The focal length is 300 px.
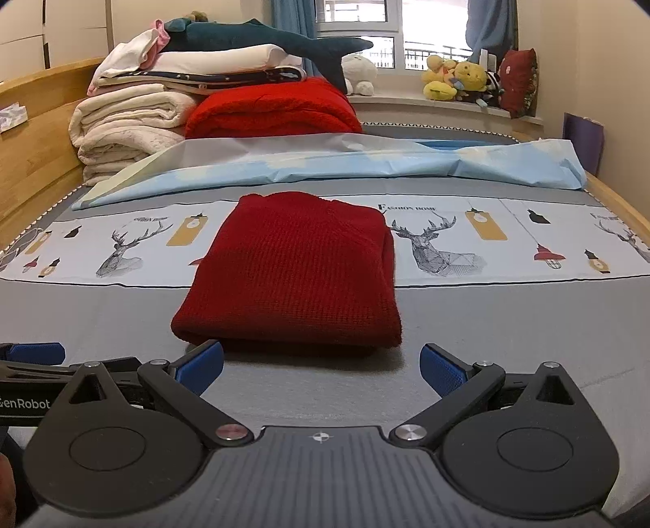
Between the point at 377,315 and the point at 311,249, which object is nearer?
the point at 377,315

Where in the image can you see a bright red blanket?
(272, 110)

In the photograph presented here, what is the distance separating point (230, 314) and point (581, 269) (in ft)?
1.96

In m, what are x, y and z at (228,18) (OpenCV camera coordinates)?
(-0.450, -1.222, 1.026)

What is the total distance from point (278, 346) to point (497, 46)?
2.12m

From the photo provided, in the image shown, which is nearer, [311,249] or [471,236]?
[311,249]

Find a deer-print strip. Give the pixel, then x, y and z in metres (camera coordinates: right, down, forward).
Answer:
[466,239], at (0.268, -0.062, 0.515)

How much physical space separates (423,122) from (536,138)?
0.63m

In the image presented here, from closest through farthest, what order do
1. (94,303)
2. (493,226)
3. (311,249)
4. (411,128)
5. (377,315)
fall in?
(377,315)
(311,249)
(94,303)
(493,226)
(411,128)

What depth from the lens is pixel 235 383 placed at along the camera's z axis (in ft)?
1.03

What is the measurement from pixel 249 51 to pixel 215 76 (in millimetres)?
146

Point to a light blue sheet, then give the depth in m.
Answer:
(325,163), 0.834 m

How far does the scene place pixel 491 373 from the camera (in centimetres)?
7.9

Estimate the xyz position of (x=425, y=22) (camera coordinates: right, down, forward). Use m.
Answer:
(0.758, -1.832, 1.559)

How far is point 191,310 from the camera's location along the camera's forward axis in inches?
12.84

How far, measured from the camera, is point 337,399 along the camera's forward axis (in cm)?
29.4

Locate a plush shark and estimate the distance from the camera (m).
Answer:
(264, 41), 0.869 m

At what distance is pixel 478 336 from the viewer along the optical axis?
13.32 inches

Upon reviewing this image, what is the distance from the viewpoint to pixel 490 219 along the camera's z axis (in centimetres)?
56.9

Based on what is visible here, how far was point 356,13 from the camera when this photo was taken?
1.61m

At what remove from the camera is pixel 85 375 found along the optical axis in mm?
67
